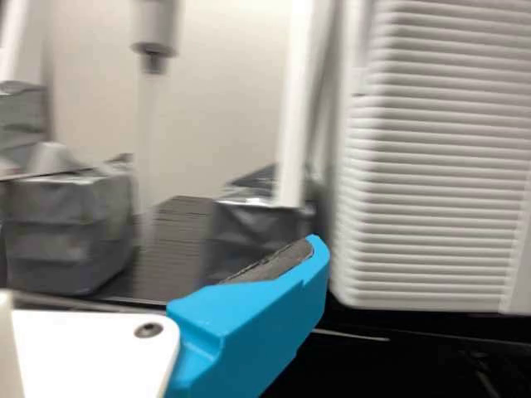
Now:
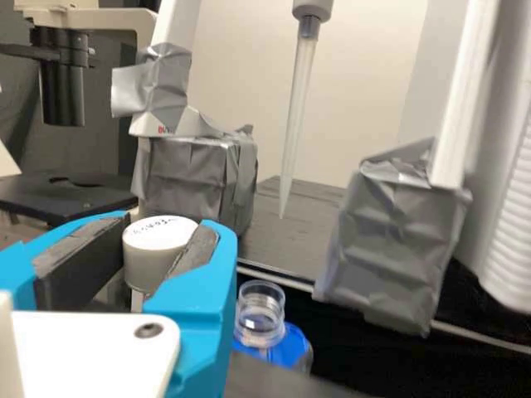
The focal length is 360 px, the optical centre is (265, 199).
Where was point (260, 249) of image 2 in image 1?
[142, 282]
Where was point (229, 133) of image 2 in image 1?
[95, 166]
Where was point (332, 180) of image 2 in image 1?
hidden
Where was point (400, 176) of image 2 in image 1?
[254, 199]
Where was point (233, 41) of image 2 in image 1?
[114, 64]
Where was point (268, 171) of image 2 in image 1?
[164, 192]
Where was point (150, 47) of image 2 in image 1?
out of view
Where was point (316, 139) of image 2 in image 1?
[211, 158]
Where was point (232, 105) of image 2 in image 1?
[121, 129]
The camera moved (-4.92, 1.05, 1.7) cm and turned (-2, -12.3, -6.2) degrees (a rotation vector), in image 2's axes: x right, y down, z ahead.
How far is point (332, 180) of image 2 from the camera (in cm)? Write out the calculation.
In image 1: hidden, so can't triangulate
Depth by eye: about 85.3 cm
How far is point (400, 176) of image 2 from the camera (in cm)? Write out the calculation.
In image 1: (254, 199)
Lens distortion: small
Corrected for the turn = (254, 199) rotated by (2, 12.3, 6.2) degrees = (333, 189)
Shift in x = 333 - 400 = -67 px
Pixels from centre = 333 - 265 = 68 px
Depth = (focal length * move right - pixels from centre * move ahead) / shift = (360 * (-4.92) - 68 * 1.7) / (-67) = (-1771.2 - 115.6) / (-67) = -1886.8 / (-67) = 28.2 cm
